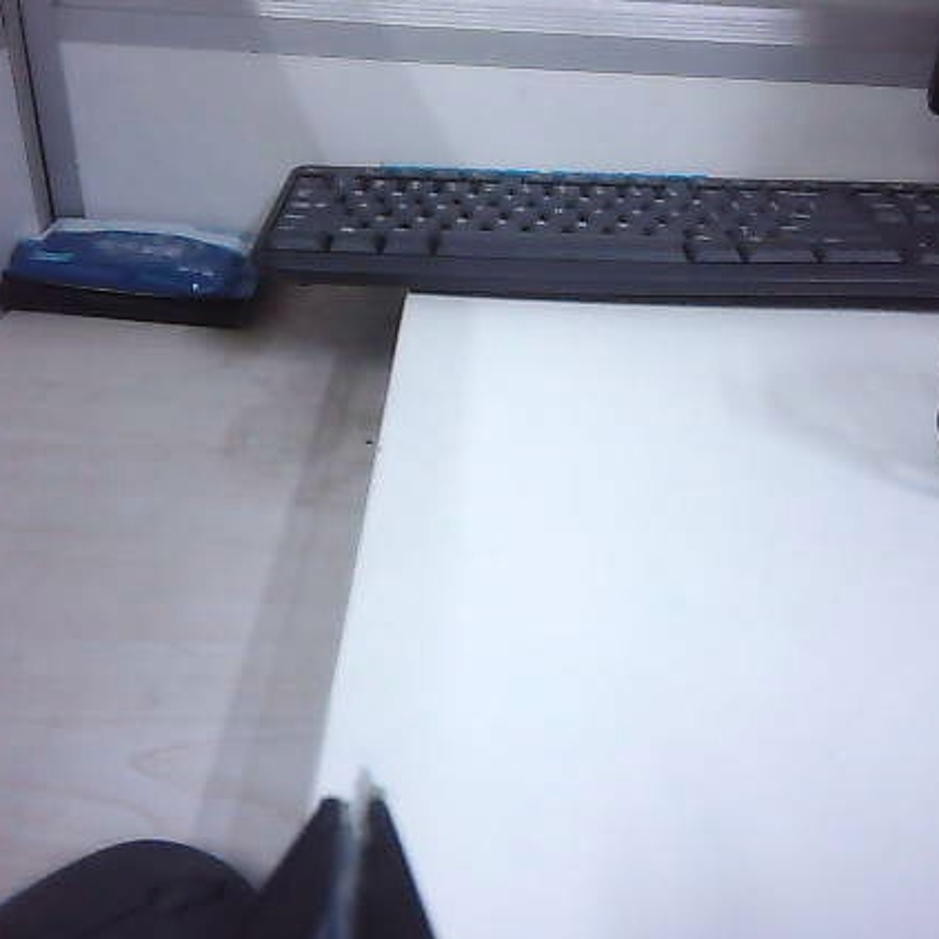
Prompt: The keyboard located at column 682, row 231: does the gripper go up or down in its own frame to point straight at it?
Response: down

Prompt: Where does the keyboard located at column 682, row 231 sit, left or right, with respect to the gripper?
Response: right

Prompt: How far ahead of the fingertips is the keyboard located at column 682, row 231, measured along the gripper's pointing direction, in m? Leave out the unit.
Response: 0.389

